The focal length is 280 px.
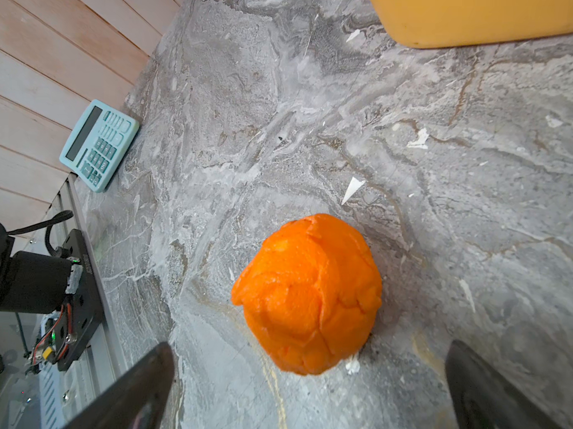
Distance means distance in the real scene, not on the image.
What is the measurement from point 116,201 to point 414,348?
1.370 ft

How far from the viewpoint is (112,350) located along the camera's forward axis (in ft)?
0.97

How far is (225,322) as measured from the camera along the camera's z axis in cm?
21.1

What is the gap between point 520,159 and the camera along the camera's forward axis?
0.403 feet

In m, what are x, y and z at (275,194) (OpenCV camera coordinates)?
(-0.008, -0.015, 0.221)

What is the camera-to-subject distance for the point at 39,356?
366mm

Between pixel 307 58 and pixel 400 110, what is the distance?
0.12m

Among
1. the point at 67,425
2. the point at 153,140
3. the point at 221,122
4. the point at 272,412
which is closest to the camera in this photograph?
the point at 67,425

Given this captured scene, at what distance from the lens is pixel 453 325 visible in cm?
12.1

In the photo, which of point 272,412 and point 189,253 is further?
point 189,253

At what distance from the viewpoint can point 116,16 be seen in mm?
534

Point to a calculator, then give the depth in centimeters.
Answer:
(99,145), 47.7 centimeters

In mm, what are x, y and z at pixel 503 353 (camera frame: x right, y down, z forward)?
(88, 53, 108)

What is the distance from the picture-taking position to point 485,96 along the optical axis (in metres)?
0.14

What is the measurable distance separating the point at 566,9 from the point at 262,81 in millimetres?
235

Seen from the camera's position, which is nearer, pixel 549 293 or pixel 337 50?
pixel 549 293

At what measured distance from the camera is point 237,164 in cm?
26.6

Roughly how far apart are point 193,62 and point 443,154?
1.300ft
